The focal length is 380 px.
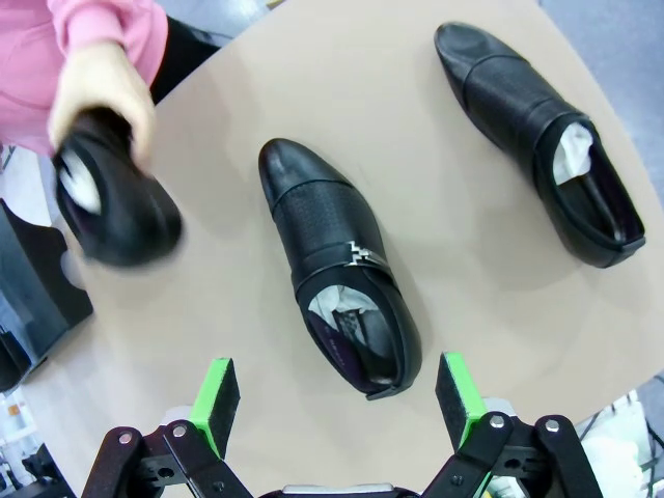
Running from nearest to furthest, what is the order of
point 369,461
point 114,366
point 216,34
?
point 369,461
point 114,366
point 216,34

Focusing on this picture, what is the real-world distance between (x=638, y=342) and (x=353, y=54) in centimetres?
44.3

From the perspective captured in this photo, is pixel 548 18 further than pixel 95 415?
No

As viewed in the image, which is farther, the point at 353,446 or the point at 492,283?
the point at 353,446

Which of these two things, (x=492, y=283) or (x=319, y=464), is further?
(x=319, y=464)

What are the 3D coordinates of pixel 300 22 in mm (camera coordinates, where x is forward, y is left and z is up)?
(381, 37, 275)

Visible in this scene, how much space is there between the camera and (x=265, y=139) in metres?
0.404

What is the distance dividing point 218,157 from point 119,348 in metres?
0.327

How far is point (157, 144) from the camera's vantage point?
45.0 cm

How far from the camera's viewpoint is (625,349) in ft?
1.010

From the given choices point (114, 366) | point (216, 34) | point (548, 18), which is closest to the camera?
point (548, 18)

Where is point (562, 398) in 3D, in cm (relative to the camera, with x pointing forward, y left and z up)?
(33.2, -24.8, -15.1)

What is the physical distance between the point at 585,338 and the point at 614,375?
0.063m

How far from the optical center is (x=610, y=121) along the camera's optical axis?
0.295 metres

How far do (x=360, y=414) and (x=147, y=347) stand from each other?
0.308 metres

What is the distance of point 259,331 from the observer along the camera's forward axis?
0.425 meters

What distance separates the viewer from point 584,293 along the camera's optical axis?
1.050 feet

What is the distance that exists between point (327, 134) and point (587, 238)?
27.1cm

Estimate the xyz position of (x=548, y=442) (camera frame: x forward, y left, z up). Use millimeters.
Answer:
(79, -56, -48)

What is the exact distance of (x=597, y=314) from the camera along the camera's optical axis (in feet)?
1.040

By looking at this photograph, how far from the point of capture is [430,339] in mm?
370

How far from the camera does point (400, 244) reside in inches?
14.62

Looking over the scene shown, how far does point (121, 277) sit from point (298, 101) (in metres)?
0.346
